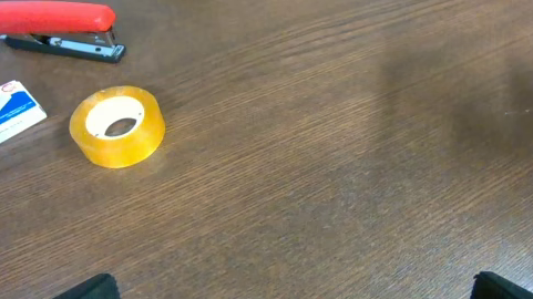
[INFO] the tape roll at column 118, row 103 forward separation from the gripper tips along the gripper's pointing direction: 16.2 cm
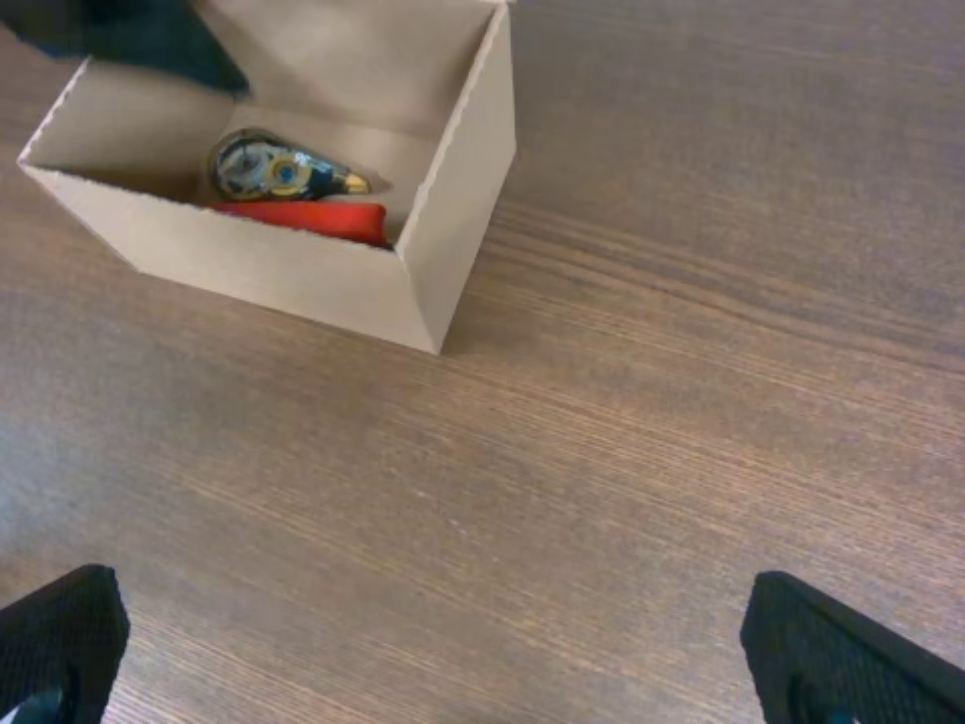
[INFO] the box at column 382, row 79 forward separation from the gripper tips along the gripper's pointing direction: 31.4 cm
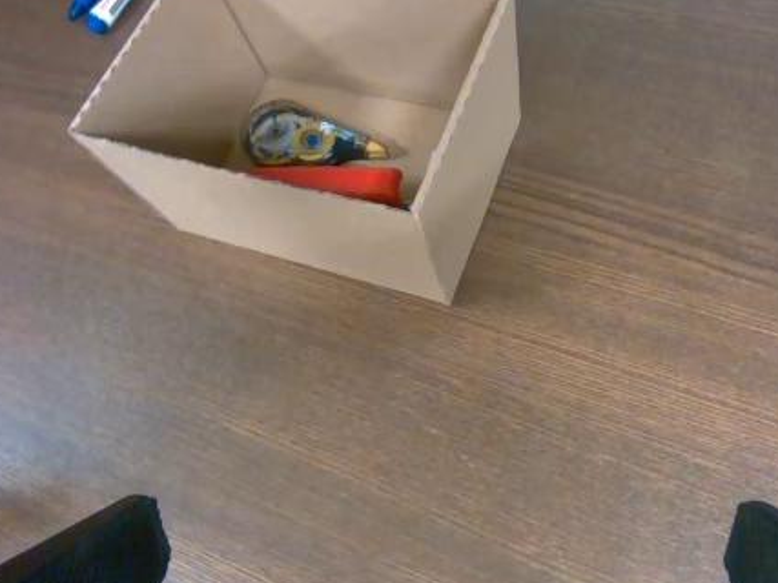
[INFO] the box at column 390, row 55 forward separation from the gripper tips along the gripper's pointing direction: 31.8 cm
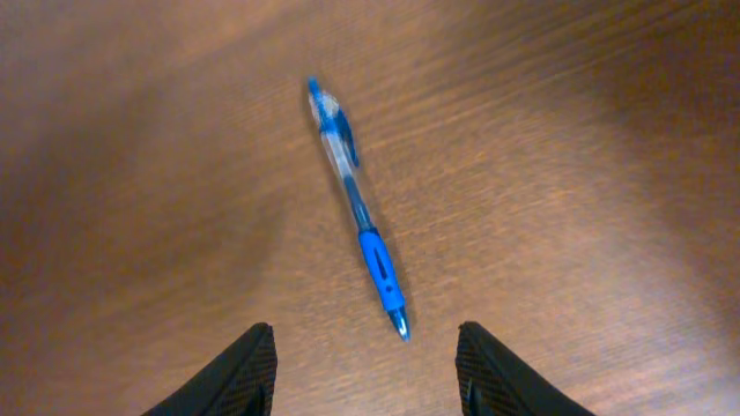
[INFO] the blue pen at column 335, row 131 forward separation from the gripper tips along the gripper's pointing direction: 12.6 cm
